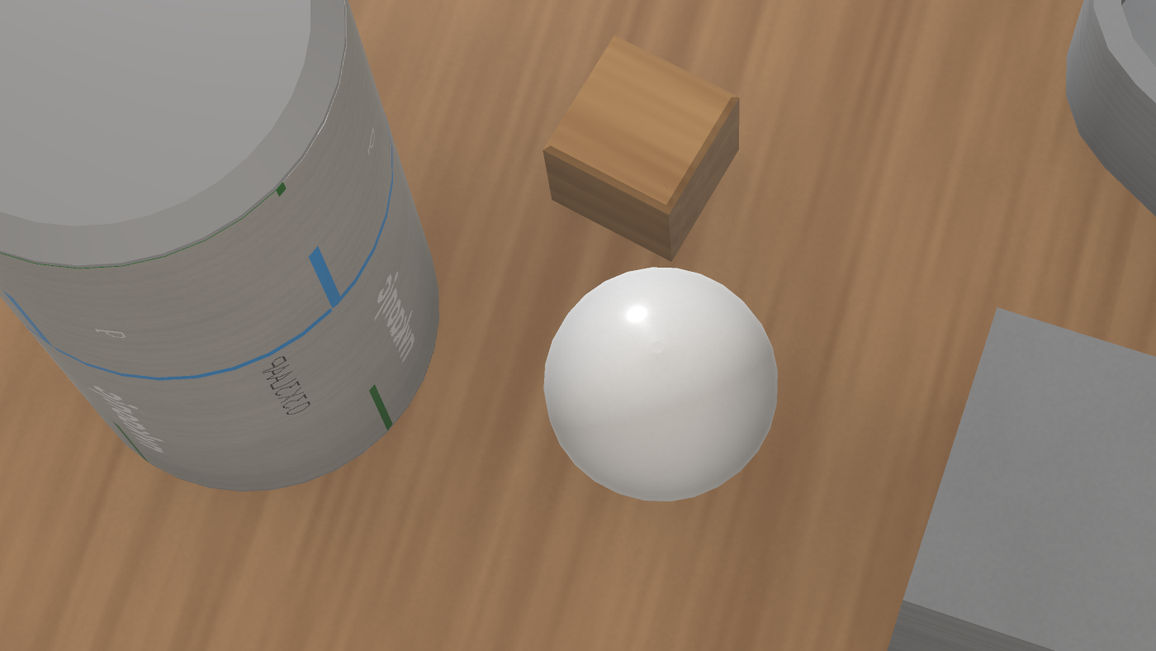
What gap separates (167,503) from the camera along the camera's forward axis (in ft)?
1.419

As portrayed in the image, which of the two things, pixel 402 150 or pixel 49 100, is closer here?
pixel 49 100

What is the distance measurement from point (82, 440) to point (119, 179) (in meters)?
0.127

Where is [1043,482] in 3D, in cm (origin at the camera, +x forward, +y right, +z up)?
(37.3, 7.2, -2.4)

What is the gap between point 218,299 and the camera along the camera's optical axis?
13.42 inches

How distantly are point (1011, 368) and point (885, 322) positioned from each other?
0.058m

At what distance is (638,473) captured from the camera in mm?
400

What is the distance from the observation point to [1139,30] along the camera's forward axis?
44.8 cm

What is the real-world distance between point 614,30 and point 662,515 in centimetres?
9.4

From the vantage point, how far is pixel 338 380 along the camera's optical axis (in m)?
0.393

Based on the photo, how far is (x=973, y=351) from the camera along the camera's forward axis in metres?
0.433

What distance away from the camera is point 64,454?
0.437 m

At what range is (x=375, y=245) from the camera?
14.63 inches

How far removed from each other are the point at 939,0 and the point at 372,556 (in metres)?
0.148

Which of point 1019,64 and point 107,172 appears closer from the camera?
point 107,172

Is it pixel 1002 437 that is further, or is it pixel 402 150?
pixel 402 150

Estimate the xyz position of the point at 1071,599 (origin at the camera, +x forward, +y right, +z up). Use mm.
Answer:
(367, 75, -41)

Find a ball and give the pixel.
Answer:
[660,384]
